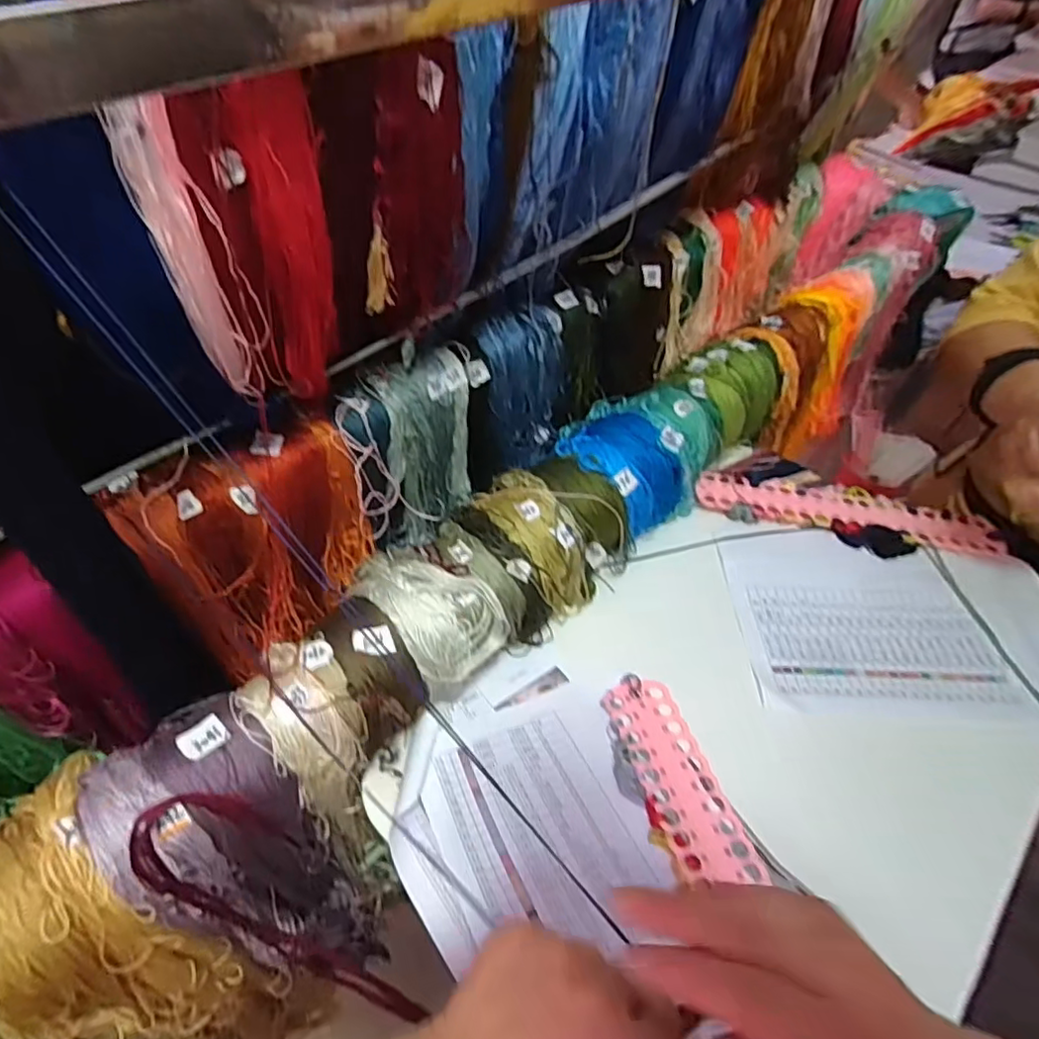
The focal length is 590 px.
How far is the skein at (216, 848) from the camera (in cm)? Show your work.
Endpoints: (190, 709), (370, 958)
True size ≈ 26.2 cm
Size in the image = √((370 − 190)² + (958 − 709)²) = 307 px
Distance from the camera = focal length × true size / size in the image = 590 × 26.2 / 307 = 50.4 cm
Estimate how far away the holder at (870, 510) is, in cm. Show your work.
Endpoints: (695, 487), (995, 533)
True size ≈ 32.1 cm
Size in the image = √((995 − 695)² + (533 − 487)²) = 304 px
Distance from the camera = focal length × true size / size in the image = 590 × 32.1 / 304 = 62.3 cm
